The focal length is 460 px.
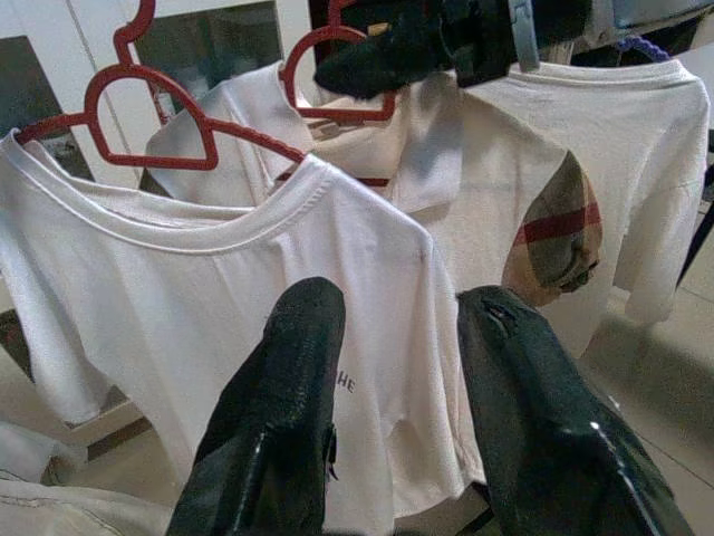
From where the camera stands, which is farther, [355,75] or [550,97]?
[550,97]

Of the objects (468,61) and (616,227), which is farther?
(616,227)

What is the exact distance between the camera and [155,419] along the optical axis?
41.3cm

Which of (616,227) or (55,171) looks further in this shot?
(616,227)

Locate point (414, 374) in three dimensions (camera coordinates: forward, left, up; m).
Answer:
(0.327, -0.038, -0.077)

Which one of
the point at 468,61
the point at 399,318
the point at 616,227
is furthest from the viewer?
the point at 616,227

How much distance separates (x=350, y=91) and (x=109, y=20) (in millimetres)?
503

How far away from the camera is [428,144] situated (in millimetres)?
293

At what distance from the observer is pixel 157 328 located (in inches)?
13.56

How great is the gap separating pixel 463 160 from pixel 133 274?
0.822 ft

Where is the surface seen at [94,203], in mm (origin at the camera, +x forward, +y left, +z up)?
(292, 174, 42)

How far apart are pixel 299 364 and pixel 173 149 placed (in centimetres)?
29.3

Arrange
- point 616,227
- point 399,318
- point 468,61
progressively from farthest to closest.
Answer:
point 616,227 → point 399,318 → point 468,61

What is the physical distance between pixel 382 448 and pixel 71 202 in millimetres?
288

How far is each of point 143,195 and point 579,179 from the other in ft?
0.966

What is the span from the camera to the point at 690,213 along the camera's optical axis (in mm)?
420

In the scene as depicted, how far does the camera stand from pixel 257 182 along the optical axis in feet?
1.051

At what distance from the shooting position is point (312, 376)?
2.71 inches

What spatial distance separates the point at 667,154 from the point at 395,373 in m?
0.317

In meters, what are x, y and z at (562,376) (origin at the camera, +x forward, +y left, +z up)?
(0.065, -0.029, -0.016)

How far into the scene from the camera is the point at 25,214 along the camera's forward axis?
1.013ft

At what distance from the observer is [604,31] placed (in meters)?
0.210

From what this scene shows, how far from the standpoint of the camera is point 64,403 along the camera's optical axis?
39.8 cm
